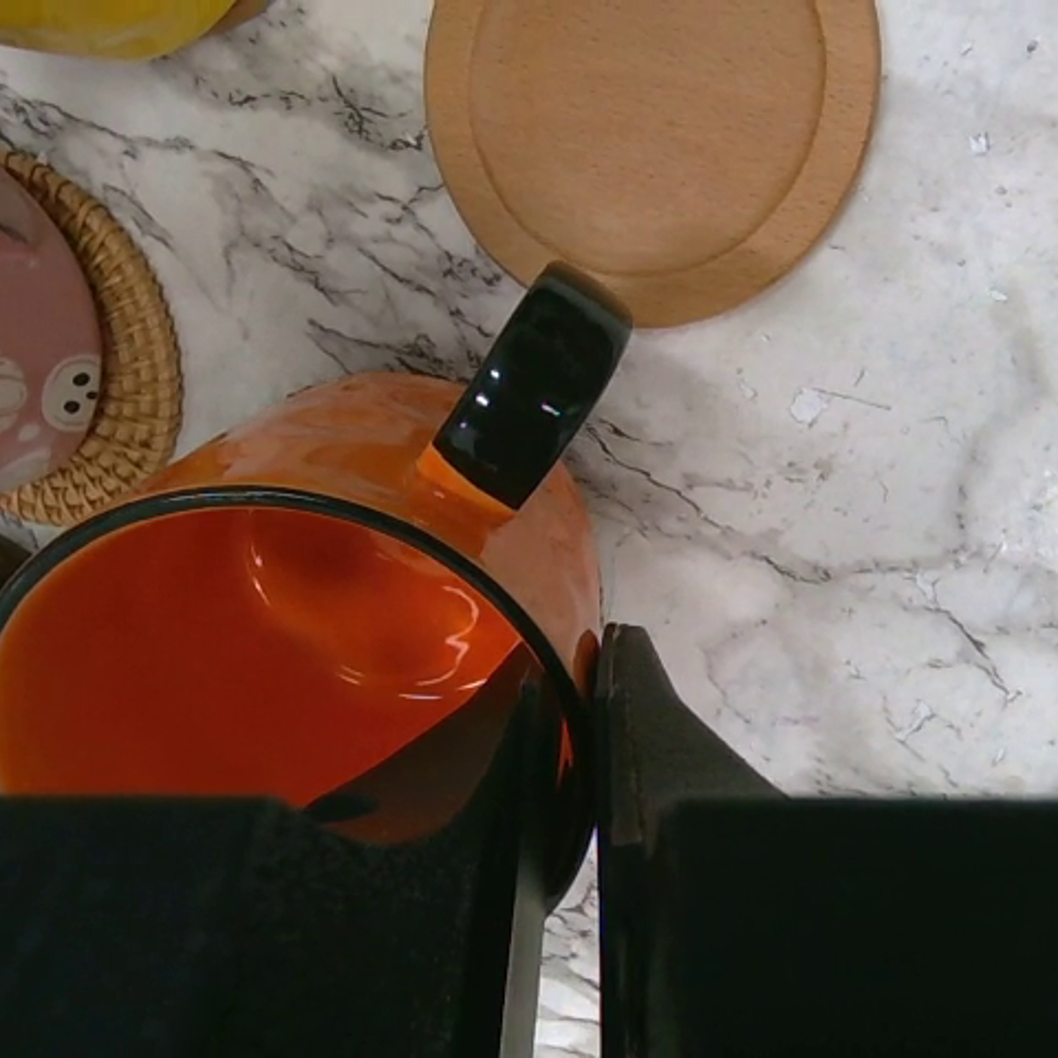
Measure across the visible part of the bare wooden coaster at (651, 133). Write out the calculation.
True size ≈ 8.6 cm
Opposite edges: (437, 164), (862, 164)
Apparent size = 862 - 437 = 425 px
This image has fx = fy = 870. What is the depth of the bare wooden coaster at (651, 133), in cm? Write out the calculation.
Distance from the camera = focal length * true size / apparent size = 870 * 8.6 / 425 = 17.6 cm
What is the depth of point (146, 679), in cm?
14.9
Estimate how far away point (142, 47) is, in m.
0.175
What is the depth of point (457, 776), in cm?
8.4
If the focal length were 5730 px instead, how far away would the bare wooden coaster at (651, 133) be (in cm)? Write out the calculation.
Distance from the camera = focal length * true size / apparent size = 5730 * 8.6 / 425 = 115.9 cm
